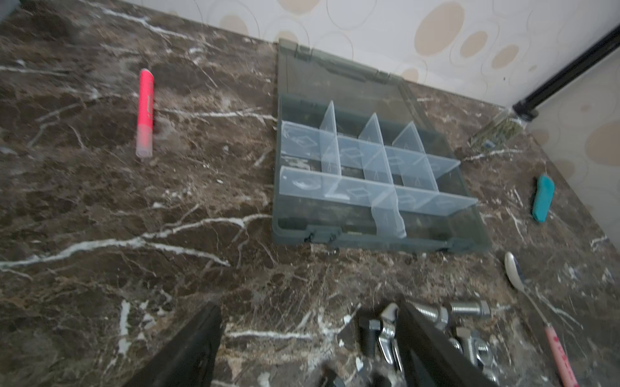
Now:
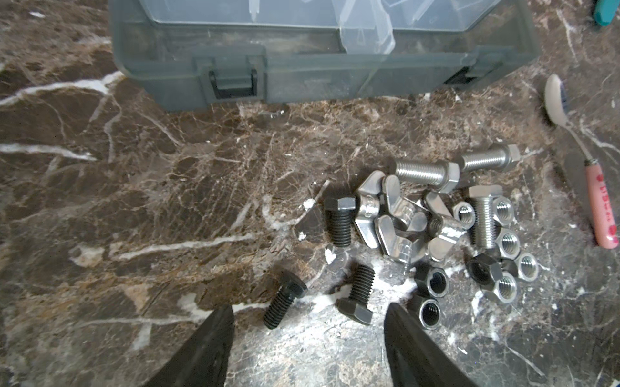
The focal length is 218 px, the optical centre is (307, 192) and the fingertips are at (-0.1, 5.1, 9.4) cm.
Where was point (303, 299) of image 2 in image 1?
out of view
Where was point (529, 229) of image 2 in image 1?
[507, 374]
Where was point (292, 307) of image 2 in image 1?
out of view
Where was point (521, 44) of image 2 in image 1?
[479, 238]
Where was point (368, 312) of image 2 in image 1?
out of view
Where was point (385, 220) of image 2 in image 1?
[398, 342]
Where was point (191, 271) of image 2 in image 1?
[269, 355]
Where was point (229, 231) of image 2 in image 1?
[296, 329]
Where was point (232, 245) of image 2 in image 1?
[297, 340]
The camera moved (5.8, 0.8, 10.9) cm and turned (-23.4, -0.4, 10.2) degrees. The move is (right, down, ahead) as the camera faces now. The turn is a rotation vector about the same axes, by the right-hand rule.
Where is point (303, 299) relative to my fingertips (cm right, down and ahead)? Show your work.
Match in image 1: out of view, so can't triangulate
Depth by eye ≈ 15.4 cm
Right of the camera ≈ -0.3 cm
Down from the camera ≈ 7.1 cm
Offset = (right, down, depth) − fingertips = (-0.3, 7.1, 15.4) − (-0.1, 5.1, 9.4) = (-0.2, 2.0, 6.0) cm
Would the fingertips close on that exact spot? no
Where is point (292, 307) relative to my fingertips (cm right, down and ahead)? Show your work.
Match in image 1: out of view, so can't triangulate
Depth by eye ≈ 15.1 cm
Right of the camera ≈ -1.0 cm
Down from the camera ≈ 7.5 cm
Offset = (right, down, depth) − fingertips = (-1.0, 7.5, 15.1) − (-0.1, 5.1, 9.4) = (-0.9, 2.4, 5.7) cm
Would the fingertips close on that exact spot? no
